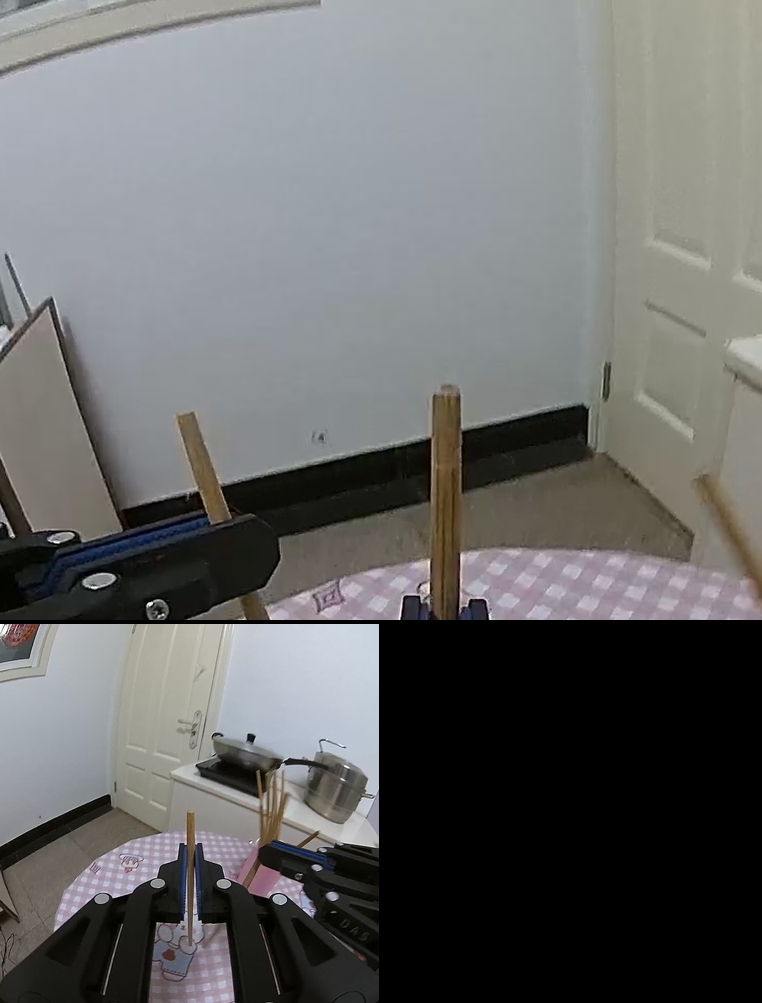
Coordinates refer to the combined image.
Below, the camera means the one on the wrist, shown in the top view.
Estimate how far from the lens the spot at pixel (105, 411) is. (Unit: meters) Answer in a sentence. Relative to the camera, the spot at pixel (105, 411) sits at a depth of 1.51 metres.
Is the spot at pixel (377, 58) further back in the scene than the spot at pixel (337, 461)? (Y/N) N
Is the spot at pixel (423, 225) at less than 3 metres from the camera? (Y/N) Y
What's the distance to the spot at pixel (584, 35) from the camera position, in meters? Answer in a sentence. The spot at pixel (584, 35) lies at roughly 1.50 metres from the camera.
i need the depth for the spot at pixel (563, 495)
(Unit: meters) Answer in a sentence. The z-distance from the camera to the spot at pixel (563, 495) is 1.61 metres.
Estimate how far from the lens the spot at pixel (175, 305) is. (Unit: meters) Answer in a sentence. The estimated depth of the spot at pixel (175, 305) from the camera is 1.50 metres.
